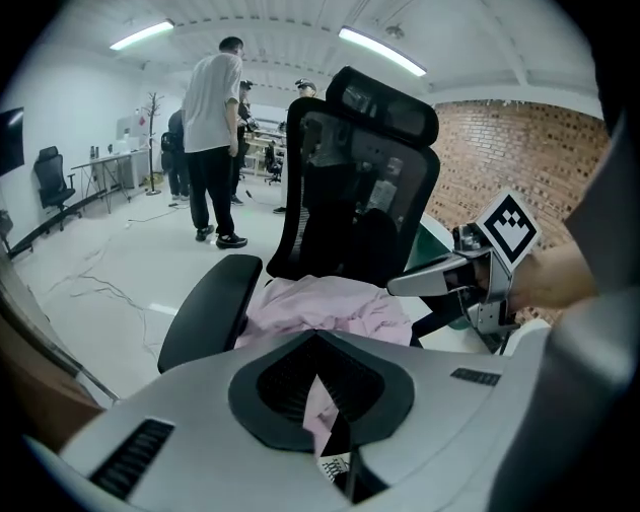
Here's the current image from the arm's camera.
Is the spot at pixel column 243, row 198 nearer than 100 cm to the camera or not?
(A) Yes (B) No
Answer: (B) No
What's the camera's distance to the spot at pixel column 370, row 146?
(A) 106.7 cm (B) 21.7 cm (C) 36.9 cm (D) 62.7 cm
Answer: (C) 36.9 cm
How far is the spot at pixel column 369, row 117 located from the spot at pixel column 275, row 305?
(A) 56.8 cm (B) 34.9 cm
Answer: (A) 56.8 cm
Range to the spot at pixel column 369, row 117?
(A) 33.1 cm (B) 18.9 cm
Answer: (A) 33.1 cm
